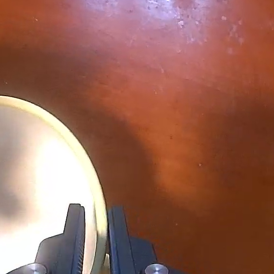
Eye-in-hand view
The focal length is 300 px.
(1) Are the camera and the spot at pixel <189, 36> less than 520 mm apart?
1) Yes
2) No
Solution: 1)
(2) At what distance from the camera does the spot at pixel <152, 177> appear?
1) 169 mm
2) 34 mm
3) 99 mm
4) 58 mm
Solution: 1)
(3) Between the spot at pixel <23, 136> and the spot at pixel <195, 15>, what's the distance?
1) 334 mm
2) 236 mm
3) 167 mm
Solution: 3)
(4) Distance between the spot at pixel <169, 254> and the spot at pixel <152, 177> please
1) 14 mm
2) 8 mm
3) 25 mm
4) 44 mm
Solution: 4)
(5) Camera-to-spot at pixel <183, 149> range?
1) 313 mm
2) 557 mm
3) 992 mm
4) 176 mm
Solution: 4)
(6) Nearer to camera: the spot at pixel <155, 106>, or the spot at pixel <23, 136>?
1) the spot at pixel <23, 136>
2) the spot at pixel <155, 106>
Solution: 1)
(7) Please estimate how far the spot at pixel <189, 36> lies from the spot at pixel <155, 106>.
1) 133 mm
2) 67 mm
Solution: 2)
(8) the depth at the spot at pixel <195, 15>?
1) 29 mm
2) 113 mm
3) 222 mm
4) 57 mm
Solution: 3)
